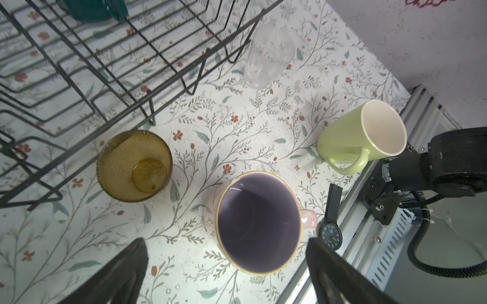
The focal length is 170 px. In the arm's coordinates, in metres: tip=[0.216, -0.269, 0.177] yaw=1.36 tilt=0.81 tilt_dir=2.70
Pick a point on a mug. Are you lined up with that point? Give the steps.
Mug: pixel (366, 135)
Where the gripper would land, going straight down: (215, 232)
Error right in the picture ≈ 0.211 m
Error up in the picture ≈ 0.110 m
Picture right, in the arm's axes = (cos(yaw), sin(yaw)) = (cos(1.36), sin(1.36)) = (0.209, 0.978)
Picture up, in the arm's axes = (-sin(yaw), cos(yaw)) = (-0.978, 0.209)
Move = error right × picture right + error up × picture up = 0.211 × (0.209, 0.978) + 0.110 × (-0.978, 0.209) = (-0.063, 0.229) m
Target = tip + move = (0.216, -0.269) + (-0.063, 0.229) = (0.153, -0.040) m
Length of the move = √((-0.063)² + 0.229²) = 0.238 m
Lined up (within 0.02 m)? 0.238 ≥ 0.02, so no
